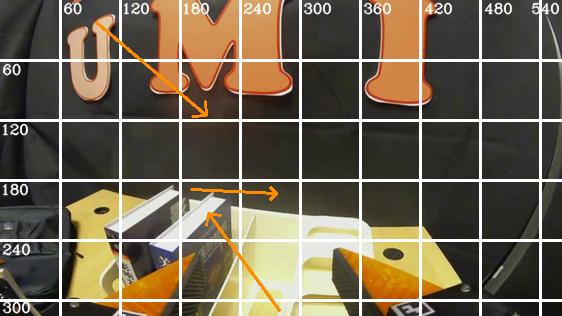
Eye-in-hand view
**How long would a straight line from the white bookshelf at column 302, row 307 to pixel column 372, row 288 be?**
around 18.3 centimetres

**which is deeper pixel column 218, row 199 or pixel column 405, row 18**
pixel column 405, row 18

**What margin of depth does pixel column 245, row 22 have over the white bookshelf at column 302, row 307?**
around 21.8 centimetres

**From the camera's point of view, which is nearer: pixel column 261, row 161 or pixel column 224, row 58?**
pixel column 224, row 58

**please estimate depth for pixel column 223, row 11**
around 45.1 centimetres

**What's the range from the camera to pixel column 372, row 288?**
around 9.9 centimetres

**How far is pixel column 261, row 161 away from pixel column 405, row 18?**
around 50.5 centimetres

